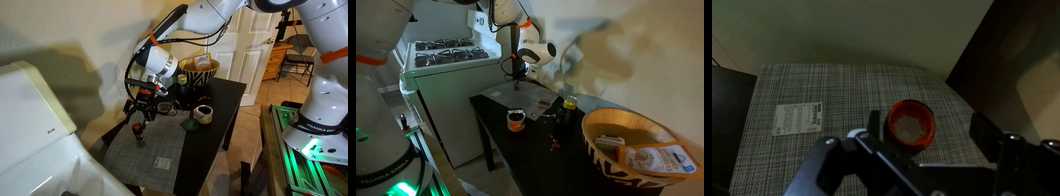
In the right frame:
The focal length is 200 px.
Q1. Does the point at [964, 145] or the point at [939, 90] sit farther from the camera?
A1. the point at [939, 90]

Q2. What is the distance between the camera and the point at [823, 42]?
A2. approx. 40.5 centimetres

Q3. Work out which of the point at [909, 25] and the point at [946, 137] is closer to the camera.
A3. the point at [946, 137]

